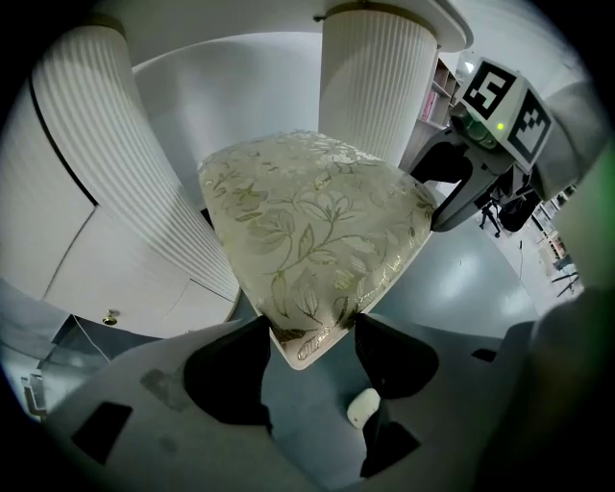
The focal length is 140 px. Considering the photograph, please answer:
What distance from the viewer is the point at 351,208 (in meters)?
0.109

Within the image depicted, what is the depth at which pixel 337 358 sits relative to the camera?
0.355 m

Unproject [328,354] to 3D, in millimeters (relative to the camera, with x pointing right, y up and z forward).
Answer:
(52, -323, 367)

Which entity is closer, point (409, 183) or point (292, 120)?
point (409, 183)

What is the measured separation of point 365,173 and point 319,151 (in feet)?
0.187

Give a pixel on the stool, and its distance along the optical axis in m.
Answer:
(307,220), 0.102 m

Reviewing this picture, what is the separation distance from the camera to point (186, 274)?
241 millimetres

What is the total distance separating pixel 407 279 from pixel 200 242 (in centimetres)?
66.7

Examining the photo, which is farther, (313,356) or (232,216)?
(232,216)

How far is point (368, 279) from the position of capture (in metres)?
0.085

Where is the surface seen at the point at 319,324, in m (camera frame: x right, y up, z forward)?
(0.005, -0.044, 0.073)

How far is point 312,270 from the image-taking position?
0.085 meters

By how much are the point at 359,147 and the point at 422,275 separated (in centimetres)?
53.2

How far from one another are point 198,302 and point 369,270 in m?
0.387

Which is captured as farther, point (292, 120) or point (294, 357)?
point (292, 120)

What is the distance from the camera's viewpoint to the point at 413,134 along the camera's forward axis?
89.7 centimetres

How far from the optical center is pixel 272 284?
3.21 inches

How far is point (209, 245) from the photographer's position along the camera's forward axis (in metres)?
0.292
